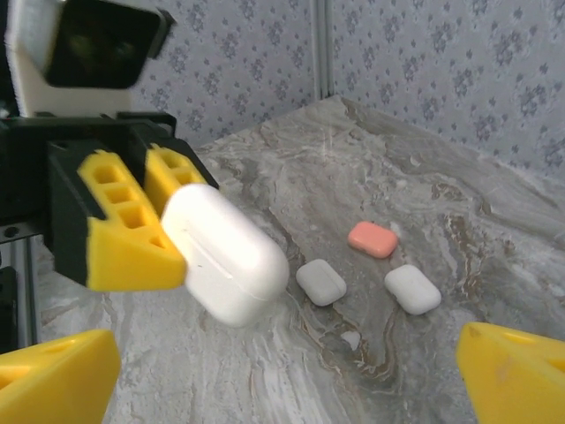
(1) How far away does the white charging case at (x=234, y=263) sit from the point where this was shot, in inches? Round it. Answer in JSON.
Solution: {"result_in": 5}
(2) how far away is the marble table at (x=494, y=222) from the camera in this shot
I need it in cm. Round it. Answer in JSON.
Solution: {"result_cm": 47}
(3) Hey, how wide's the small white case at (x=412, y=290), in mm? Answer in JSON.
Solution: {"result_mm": 59}
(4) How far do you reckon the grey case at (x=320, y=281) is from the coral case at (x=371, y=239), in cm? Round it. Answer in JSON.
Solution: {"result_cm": 9}
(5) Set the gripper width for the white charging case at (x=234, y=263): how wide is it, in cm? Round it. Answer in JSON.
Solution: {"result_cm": 4}
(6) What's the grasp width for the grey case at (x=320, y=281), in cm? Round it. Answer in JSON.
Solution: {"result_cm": 6}
